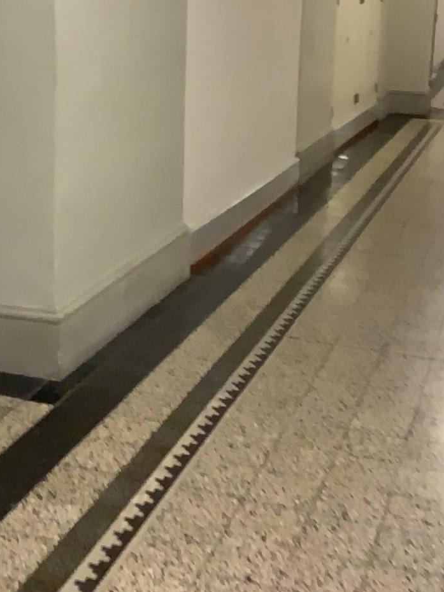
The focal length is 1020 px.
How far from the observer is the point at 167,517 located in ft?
9.91

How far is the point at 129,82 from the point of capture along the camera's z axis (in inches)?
168

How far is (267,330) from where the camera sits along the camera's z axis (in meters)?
4.56

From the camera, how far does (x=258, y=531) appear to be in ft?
9.75

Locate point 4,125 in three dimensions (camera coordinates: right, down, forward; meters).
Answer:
(-0.80, -0.62, 3.71)

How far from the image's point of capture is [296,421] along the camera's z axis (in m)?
3.69

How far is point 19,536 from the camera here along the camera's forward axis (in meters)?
2.88

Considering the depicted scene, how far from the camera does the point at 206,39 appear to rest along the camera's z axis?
4838 mm

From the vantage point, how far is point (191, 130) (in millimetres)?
4863

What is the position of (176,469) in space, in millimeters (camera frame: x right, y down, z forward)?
(-142, 541, 3304)

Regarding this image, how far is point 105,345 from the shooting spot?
4294mm
